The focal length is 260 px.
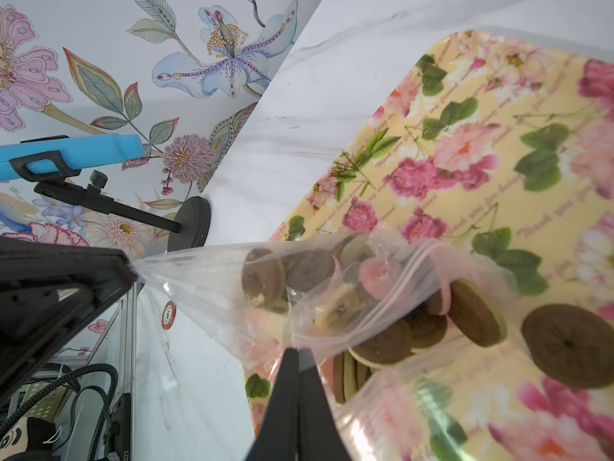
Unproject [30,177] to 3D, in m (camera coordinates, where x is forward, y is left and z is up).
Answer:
(0.261, 0.296, 0.053)

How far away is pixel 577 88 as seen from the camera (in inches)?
5.33

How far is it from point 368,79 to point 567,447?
0.26 m

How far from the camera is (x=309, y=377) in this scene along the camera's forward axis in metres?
0.08

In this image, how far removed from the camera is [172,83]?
0.37 meters

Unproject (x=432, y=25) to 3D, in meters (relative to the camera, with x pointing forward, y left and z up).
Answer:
(0.210, -0.103, 0.157)

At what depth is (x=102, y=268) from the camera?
0.09 m

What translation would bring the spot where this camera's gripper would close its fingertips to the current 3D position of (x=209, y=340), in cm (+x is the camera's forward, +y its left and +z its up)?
(20.6, 11.2, -7.3)

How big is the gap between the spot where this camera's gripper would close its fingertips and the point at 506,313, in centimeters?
10.9

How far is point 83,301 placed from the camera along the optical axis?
0.09m

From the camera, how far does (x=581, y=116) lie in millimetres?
133

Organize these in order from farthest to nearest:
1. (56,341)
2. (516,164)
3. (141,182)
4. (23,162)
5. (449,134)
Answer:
(141,182)
(23,162)
(449,134)
(516,164)
(56,341)

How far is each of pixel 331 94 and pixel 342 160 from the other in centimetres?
9.6

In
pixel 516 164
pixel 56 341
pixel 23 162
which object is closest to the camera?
pixel 56 341

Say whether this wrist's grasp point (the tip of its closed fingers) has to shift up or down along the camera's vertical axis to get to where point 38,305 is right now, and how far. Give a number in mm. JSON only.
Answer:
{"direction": "up", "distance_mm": 22}

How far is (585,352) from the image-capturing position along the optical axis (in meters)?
0.11

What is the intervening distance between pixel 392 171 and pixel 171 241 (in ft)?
1.21

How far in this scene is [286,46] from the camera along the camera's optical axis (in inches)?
16.12

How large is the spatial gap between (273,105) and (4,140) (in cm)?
36.6

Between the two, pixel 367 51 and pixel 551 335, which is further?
pixel 367 51

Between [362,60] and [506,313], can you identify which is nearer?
[506,313]

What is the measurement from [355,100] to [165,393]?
1.328ft

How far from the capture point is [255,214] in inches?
12.20

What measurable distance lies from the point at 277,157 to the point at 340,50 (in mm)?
131

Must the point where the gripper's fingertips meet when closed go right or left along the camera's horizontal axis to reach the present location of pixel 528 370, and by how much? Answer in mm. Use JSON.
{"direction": "right", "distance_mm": 104}

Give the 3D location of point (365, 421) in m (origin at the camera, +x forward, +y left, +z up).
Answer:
(0.164, -0.036, -0.109)

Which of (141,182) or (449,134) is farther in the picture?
(141,182)
